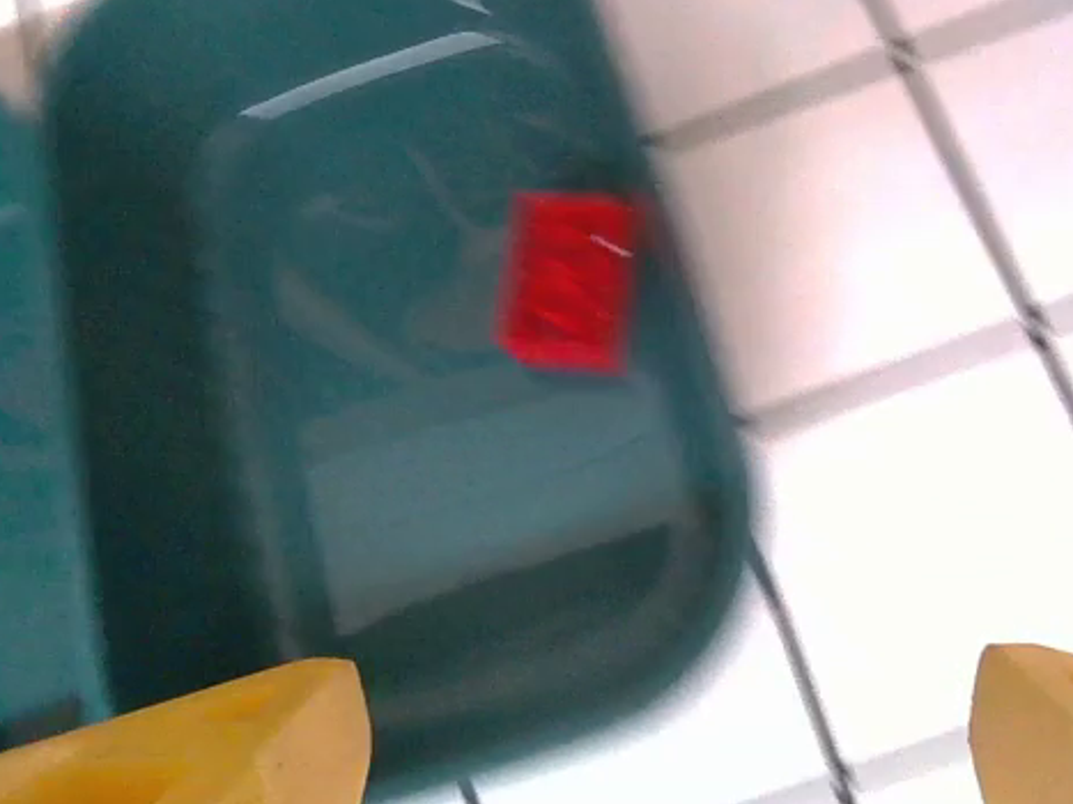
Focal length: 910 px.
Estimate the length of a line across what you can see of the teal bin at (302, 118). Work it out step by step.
True size ≈ 15.9 cm
Edge pixels: (82, 436), (674, 251)
Size in pixels = √((674 - 82)² + (436 - 251)²) = 620 px
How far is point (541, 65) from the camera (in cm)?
30.5
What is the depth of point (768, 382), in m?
0.275
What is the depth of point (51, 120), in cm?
25.7
